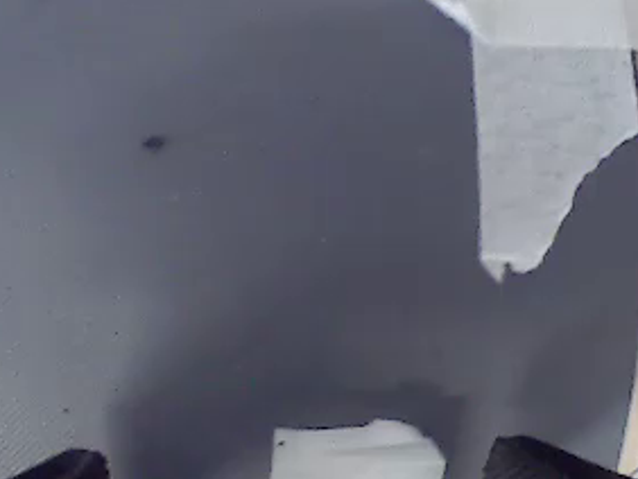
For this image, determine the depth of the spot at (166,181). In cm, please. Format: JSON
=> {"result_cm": 9}
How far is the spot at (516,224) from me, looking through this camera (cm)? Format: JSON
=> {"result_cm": 9}
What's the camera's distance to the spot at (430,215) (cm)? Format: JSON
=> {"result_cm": 9}
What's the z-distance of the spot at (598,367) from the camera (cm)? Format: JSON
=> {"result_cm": 10}
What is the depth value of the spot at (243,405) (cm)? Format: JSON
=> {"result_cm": 9}
